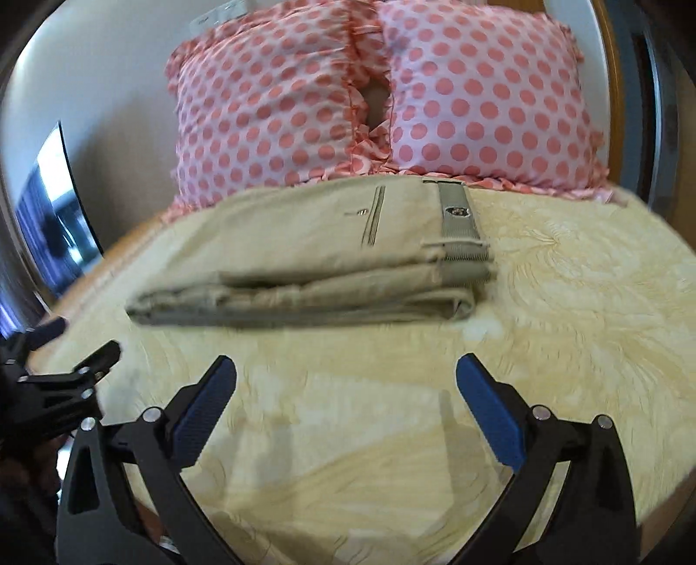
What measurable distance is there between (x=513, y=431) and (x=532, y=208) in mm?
312

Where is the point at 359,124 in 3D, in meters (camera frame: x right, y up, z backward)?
(0.022, 0.294, -0.424)

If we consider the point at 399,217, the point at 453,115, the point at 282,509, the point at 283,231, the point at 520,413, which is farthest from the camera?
the point at 453,115

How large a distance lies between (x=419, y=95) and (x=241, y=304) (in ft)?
1.286

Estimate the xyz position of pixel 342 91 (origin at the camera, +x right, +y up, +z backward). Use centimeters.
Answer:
(-0.7, 34.0, -37.8)

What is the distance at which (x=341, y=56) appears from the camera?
34.6 cm

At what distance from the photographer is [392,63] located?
1.137 ft

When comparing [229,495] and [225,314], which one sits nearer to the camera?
[229,495]

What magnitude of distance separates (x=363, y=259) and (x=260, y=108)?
404mm

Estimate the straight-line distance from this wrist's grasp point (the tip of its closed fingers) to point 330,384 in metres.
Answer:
0.021

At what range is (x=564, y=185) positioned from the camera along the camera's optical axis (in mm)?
300

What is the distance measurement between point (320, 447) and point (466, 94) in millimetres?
442

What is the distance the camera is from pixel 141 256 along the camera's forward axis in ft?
1.180

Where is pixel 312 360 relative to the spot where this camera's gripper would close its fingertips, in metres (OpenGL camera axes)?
(-0.021, -0.008, -0.022)

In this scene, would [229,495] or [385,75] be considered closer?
[229,495]

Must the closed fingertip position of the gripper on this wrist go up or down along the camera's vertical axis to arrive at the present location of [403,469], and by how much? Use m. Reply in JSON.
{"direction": "down", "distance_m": 0.044}

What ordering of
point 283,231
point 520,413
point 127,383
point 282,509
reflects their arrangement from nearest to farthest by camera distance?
point 520,413 < point 282,509 < point 127,383 < point 283,231

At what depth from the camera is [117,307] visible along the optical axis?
240mm

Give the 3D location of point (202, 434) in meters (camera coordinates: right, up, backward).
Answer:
(-0.050, -0.051, -0.072)

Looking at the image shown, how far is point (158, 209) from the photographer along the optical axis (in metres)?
0.687

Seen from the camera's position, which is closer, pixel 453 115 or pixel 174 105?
pixel 453 115

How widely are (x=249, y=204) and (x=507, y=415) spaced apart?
0.345m

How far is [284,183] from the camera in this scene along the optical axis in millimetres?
432

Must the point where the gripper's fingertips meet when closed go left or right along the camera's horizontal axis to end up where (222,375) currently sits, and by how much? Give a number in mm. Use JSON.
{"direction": "left", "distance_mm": 52}

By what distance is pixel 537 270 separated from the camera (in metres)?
0.176

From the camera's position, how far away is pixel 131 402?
0.133 meters

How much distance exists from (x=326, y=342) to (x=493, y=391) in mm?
104
